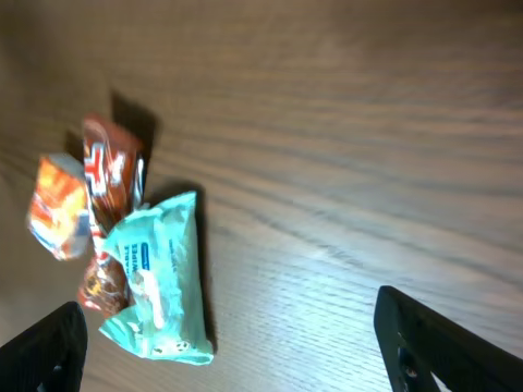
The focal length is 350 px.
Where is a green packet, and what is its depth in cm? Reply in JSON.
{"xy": [156, 328], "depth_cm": 23.2}
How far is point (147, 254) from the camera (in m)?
0.225
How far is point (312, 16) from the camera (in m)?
0.180
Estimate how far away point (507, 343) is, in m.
0.167
